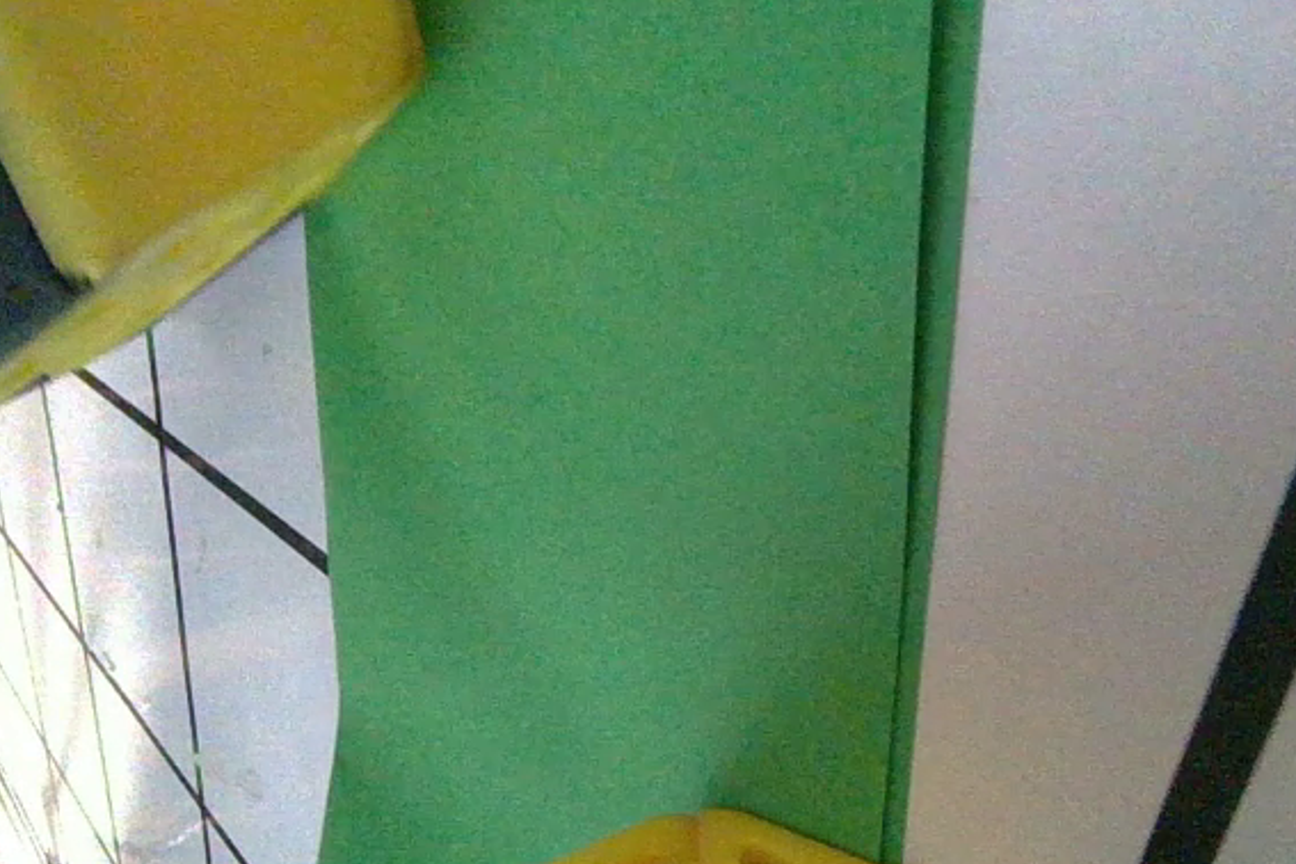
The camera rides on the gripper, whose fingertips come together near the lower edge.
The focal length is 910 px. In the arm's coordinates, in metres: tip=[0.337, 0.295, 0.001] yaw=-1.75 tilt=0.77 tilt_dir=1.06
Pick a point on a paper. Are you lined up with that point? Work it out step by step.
Paper: at (636, 428)
Where the gripper would land if lowered straight down: (703, 859)
Gap right in the image ≈ -0.006 m
Gap up in the image ≈ 0.045 m
Image right, in the arm's axes = (cos(yaw), sin(yaw)) = (cos(-1.75), sin(-1.75)) = (-0.178, -0.984)
Image up, in the arm's axes = (-sin(yaw), cos(yaw)) = (0.984, -0.178)
Move = gap right · image right + gap up · image up = -0.006 · (-0.178, -0.984) + 0.045 · (0.984, -0.178) = (0.045, -0.002) m
Goal = tip + move = (0.337, 0.295) + (0.045, -0.002) = (0.382, 0.293) m
Length of the move = √(0.045² + (-0.002)²) = 0.045 m
Lined up (within 0.02 m)? 0.045 ≥ 0.02, so no
